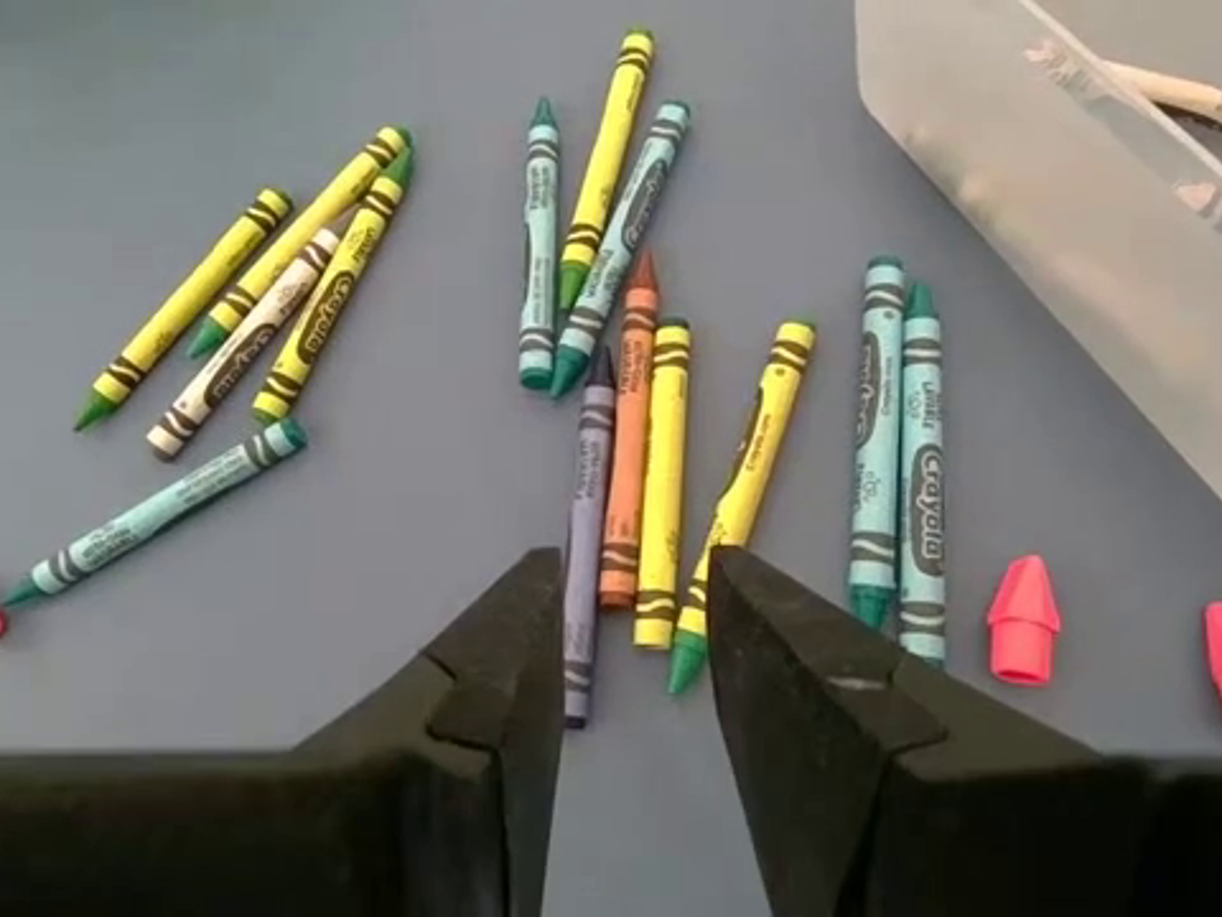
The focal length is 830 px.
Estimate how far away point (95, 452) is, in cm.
23.5
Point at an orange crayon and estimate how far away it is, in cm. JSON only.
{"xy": [619, 556], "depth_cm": 18.6}
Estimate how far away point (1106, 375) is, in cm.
18.3
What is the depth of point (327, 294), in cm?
23.0
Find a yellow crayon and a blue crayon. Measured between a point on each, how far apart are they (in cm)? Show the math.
Yellow crayon: at (128, 370), depth ≈ 23.7 cm
Blue crayon: at (630, 217), depth ≈ 21.9 cm
Difference in the image plane ≈ 14.7 cm
Depth difference = 23.7 - 21.9 = 1.8 cm
Distance = √(difference in the image plane² + depth difference²) = √(14.7² + 1.8²) = 14.8 cm
